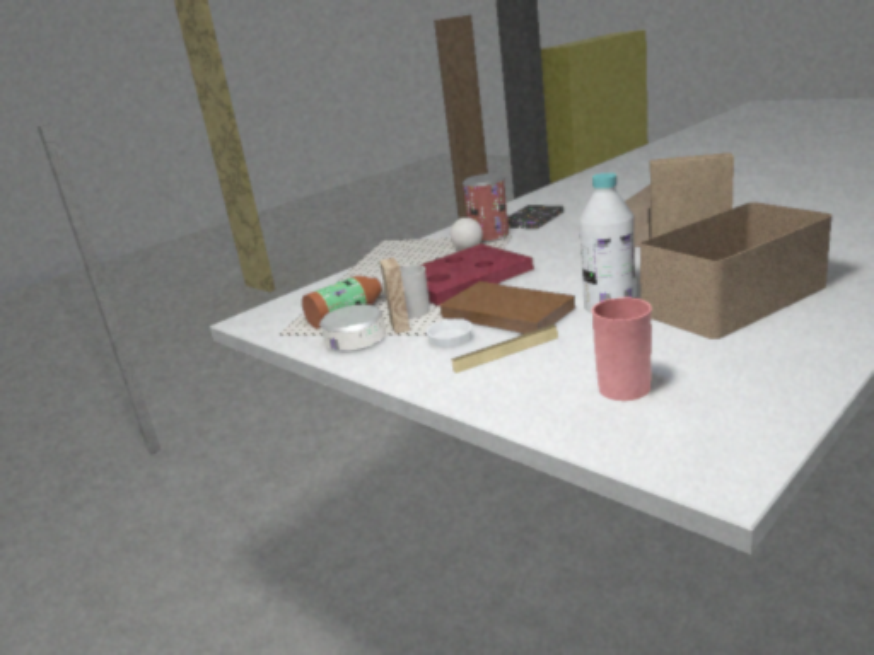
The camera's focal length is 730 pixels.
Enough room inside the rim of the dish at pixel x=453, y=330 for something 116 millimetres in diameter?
nope
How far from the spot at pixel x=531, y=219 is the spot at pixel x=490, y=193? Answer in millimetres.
134 millimetres
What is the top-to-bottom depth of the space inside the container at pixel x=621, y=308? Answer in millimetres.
90 millimetres
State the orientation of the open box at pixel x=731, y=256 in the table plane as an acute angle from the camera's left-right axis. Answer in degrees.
32°
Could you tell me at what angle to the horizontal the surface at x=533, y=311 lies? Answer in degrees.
1°
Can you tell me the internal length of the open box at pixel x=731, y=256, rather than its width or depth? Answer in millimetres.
220 millimetres
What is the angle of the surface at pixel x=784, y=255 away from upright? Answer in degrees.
0°
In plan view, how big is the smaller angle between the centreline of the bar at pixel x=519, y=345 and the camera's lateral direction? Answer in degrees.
26°
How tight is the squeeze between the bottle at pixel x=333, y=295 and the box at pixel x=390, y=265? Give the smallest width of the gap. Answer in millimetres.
60 millimetres
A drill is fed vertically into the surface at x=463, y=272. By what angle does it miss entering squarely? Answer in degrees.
1°
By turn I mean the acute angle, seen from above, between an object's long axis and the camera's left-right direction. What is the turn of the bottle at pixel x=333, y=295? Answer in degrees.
40°
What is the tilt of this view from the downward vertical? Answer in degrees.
67°
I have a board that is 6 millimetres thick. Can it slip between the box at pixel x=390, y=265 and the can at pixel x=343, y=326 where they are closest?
yep
